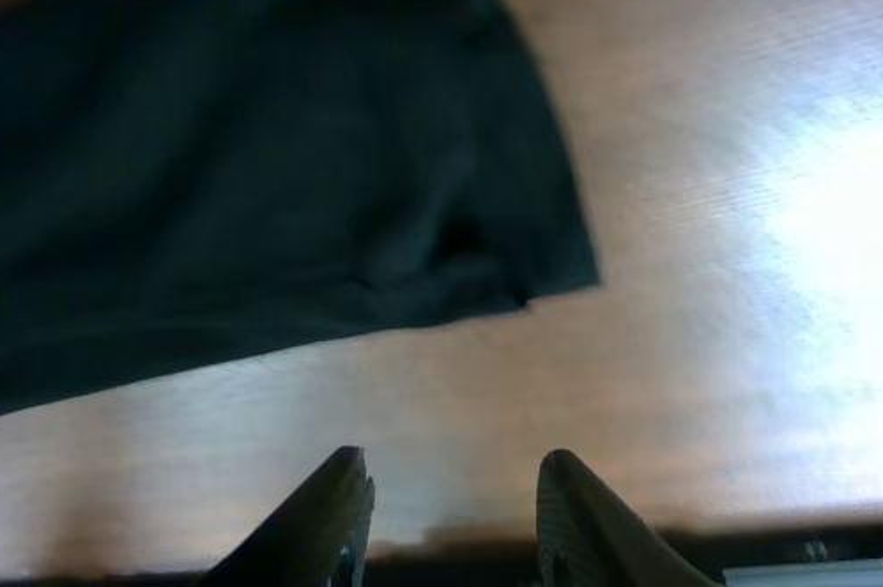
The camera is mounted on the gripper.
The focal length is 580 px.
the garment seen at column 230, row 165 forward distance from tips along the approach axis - 13.6 centimeters
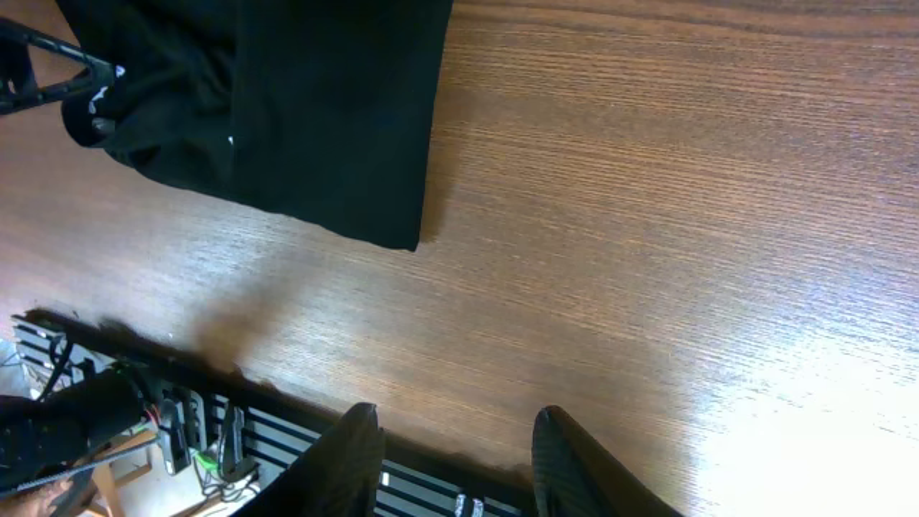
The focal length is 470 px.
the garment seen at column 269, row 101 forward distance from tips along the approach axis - 26.1 centimeters
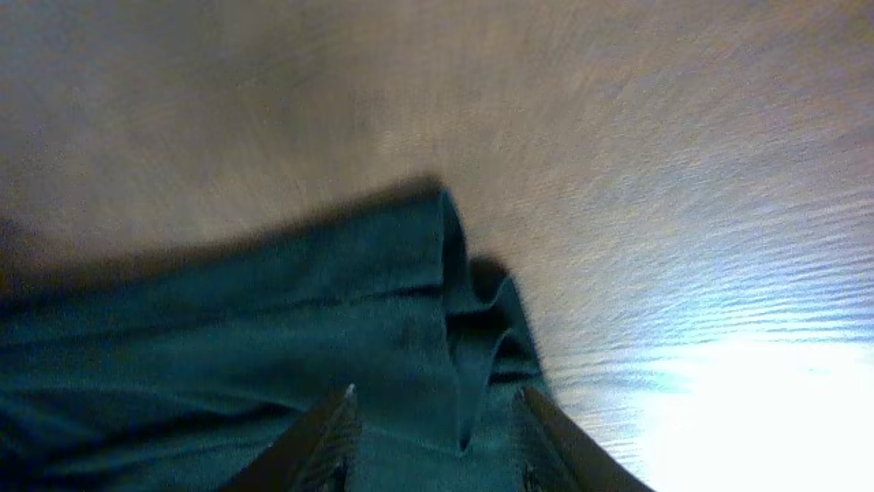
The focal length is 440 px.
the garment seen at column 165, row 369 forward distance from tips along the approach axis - 11.4 centimeters
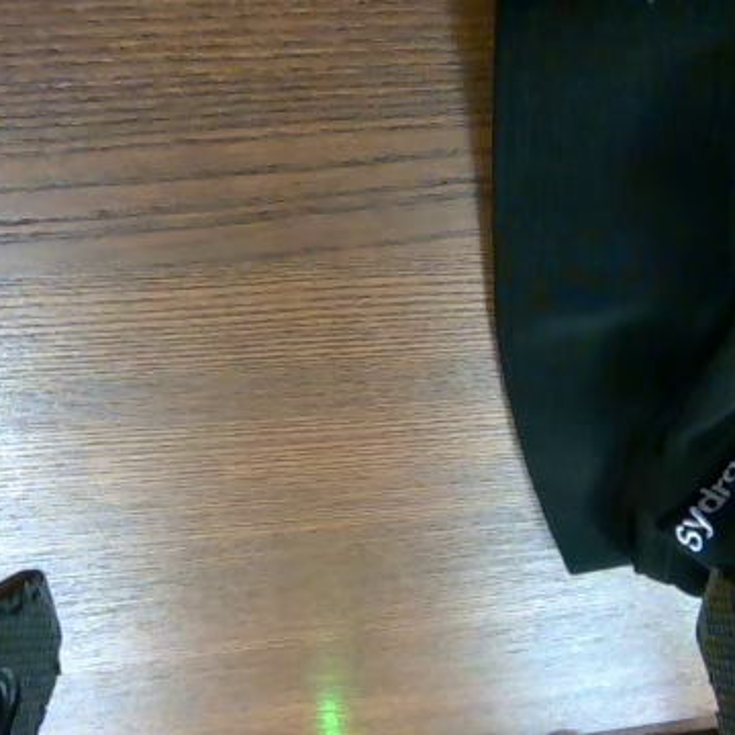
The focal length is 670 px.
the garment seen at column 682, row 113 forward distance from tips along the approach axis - 8.2 centimeters
